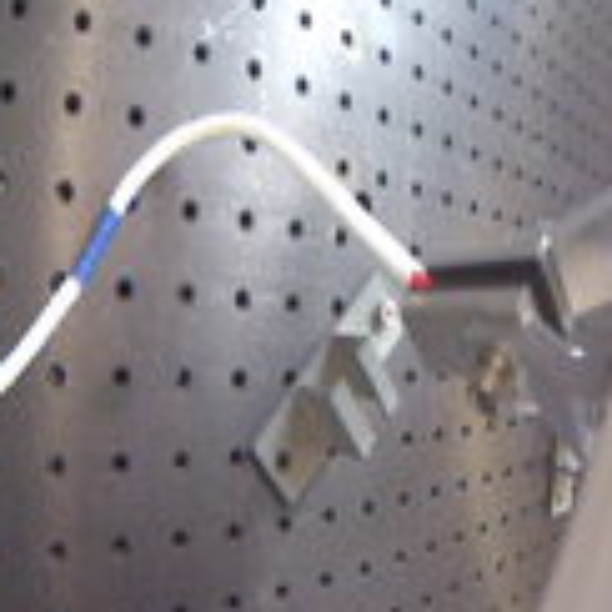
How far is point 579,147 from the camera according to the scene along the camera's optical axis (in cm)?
38.6

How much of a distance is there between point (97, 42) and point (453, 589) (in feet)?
0.980

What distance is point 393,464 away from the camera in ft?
0.884

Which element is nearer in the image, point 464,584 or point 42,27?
point 42,27

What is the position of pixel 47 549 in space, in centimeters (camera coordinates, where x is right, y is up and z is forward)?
(-9.6, -6.8, 17.2)

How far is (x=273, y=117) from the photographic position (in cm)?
22.4

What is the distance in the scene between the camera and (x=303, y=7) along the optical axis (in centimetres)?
23.1

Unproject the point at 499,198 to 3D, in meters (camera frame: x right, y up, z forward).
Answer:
(0.123, 0.052, 0.318)

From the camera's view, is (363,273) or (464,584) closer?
(363,273)

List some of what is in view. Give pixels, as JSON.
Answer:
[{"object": "clip", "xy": [348, 388]}, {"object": "cable", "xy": [238, 122]}]

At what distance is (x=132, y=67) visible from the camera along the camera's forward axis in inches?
7.38

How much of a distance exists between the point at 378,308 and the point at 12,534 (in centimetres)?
17.8

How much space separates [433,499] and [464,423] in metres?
0.039

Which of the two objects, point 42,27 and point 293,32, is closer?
point 42,27

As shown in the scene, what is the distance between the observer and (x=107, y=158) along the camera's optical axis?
18.4 centimetres

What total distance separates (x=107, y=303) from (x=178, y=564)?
0.277ft

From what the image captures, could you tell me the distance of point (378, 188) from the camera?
0.852 feet

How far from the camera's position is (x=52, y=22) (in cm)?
16.9
